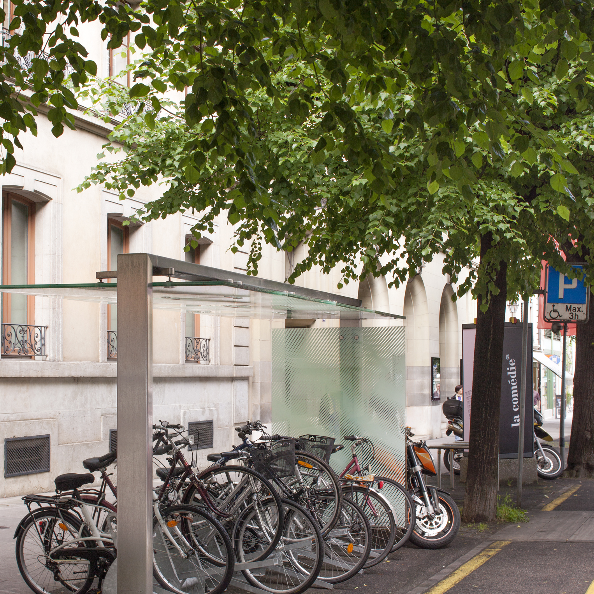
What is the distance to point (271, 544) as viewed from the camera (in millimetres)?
6486

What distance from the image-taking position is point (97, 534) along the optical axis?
20.6ft

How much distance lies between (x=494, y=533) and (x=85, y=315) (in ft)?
25.3

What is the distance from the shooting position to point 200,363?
1585 cm

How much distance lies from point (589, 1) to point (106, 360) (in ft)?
38.4

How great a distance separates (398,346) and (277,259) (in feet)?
36.5

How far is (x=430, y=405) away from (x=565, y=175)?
770 inches

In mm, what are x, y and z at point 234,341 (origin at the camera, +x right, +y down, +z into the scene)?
(-1306, 939, 17861)

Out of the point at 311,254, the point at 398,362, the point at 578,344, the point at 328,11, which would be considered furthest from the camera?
the point at 578,344

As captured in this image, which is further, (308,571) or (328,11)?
(308,571)

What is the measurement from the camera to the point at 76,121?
47.1 feet

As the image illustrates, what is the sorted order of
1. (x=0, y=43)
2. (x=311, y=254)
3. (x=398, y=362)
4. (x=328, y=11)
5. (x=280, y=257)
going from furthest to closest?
(x=280, y=257) → (x=0, y=43) → (x=311, y=254) → (x=398, y=362) → (x=328, y=11)

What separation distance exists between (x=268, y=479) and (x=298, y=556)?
1.07 m

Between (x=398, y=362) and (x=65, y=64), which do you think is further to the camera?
(x=398, y=362)

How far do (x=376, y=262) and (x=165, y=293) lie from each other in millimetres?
4539

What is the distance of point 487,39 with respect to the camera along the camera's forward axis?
184 inches

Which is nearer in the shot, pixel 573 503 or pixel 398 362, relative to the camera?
pixel 398 362

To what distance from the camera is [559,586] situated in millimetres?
7206

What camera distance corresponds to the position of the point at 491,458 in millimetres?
10146

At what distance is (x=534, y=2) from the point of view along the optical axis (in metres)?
6.73

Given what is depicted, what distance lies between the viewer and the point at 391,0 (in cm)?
516

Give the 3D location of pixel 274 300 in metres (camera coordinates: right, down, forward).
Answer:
(-0.18, 0.03, 6.97)

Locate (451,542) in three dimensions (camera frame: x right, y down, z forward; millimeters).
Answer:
(1604, 2540, 8905)
